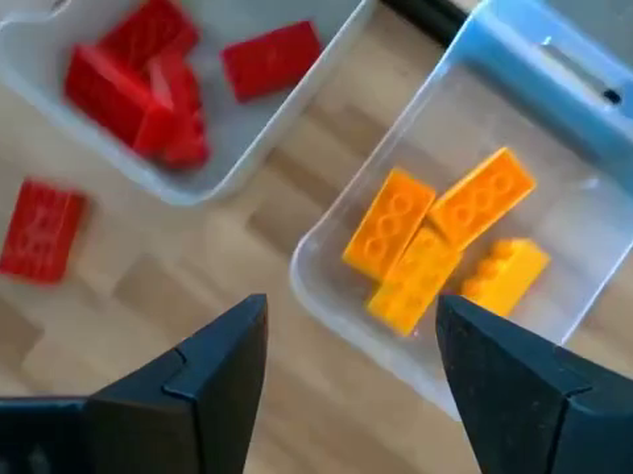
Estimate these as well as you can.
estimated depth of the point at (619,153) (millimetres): 274
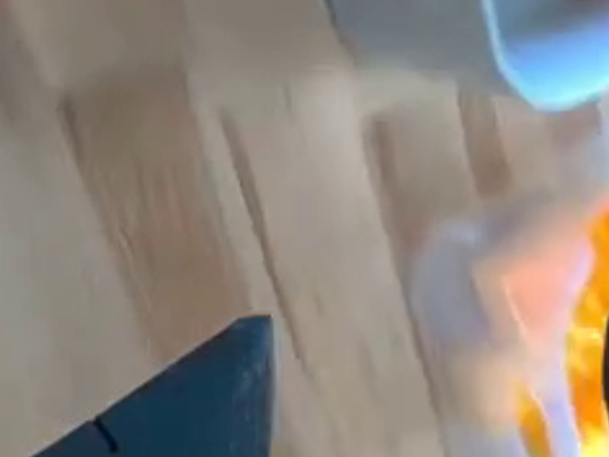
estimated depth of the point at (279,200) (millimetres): 274
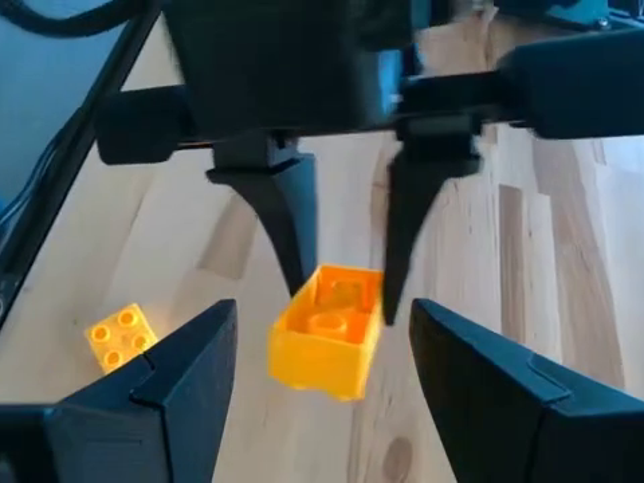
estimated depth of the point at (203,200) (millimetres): 306
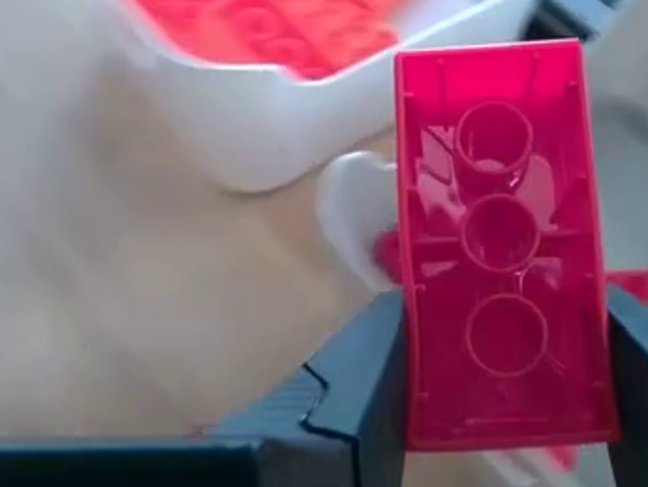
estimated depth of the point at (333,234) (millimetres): 172
